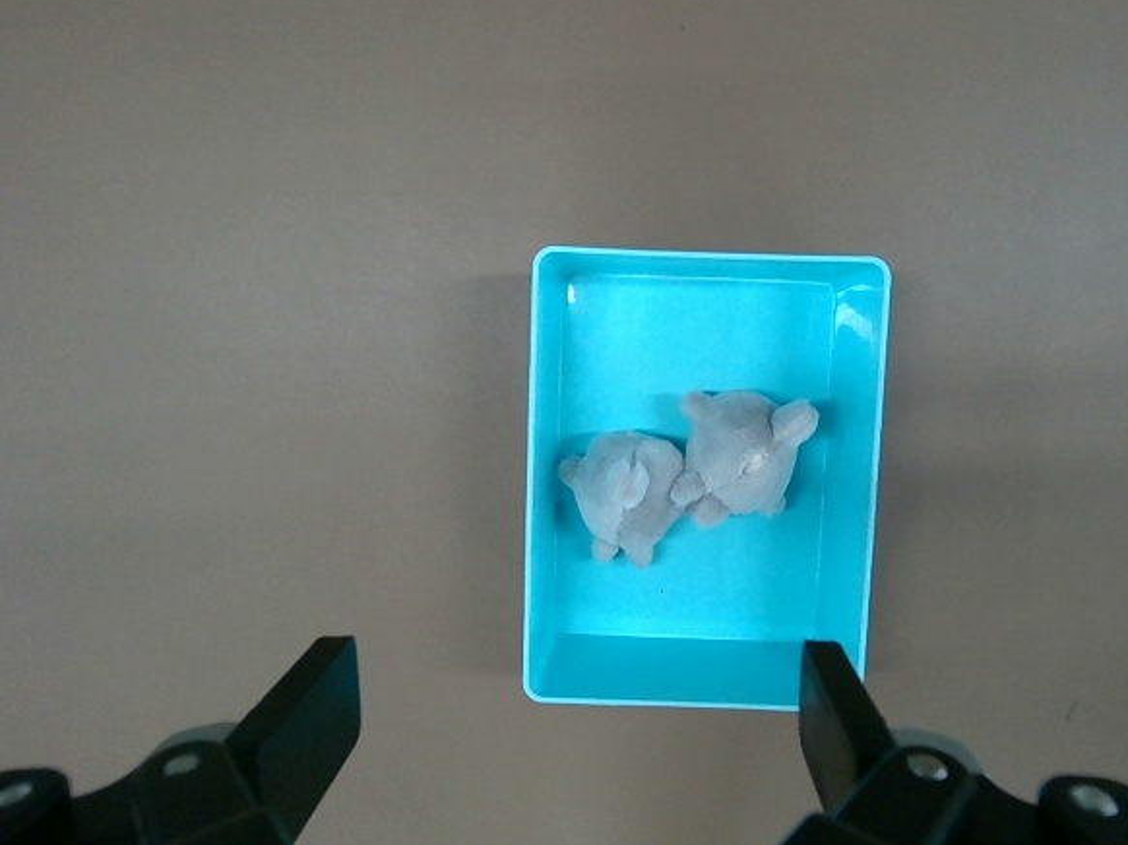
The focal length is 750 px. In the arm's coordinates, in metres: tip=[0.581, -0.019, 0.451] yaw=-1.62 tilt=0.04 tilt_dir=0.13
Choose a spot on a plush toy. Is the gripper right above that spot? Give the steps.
Plush toy: pixel (747, 438)
Going straight down, the gripper lands at: (617, 460)
Offset right in the picture ≈ 0.094 m
Offset up in the picture ≈ 0.014 m
Picture right, in the arm's axes = (cos(yaw), sin(yaw)) = (cos(-1.62), sin(-1.62)) = (-0.049, -0.999)
Picture up, in the arm's axes = (-sin(yaw), cos(yaw)) = (0.999, -0.049)
Move = offset right * picture right + offset up * picture up = 0.094 * (-0.049, -0.999) + 0.014 * (0.999, -0.049) = (0.009, -0.095) m
New position = tip + move = (0.581, -0.019) + (0.009, -0.095) = (0.590, -0.114) m
Length of the move = sqrt(0.009^2 + (-0.095)^2) = 0.095 m
Lined up (within 0.02 m)? 0.095 >= 0.02, so no
